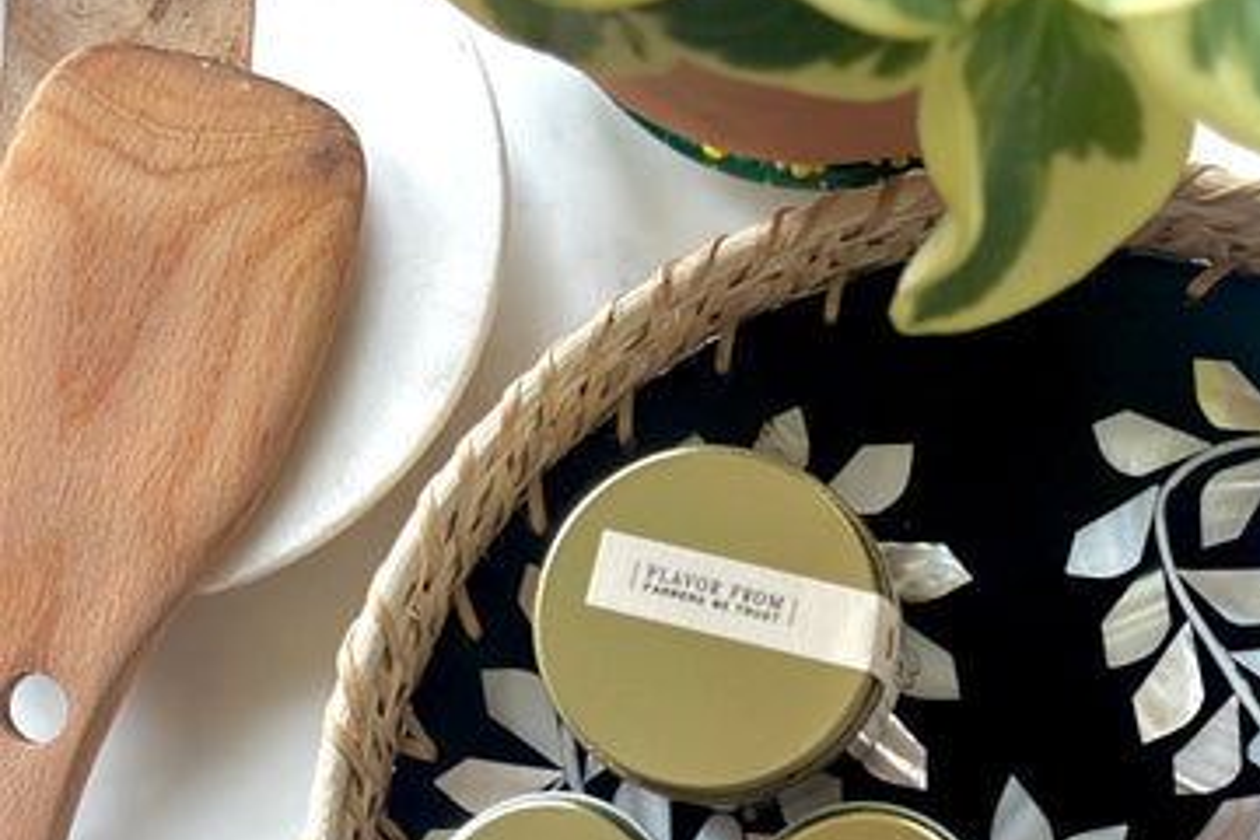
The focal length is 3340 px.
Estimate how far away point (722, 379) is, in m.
0.737
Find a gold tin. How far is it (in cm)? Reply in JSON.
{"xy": [715, 624], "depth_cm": 67.4}
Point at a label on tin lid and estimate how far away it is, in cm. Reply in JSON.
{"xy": [743, 603], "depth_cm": 67.5}
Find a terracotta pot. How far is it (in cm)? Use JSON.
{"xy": [771, 127], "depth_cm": 64.9}
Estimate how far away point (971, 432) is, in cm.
73.4
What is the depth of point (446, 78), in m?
0.775
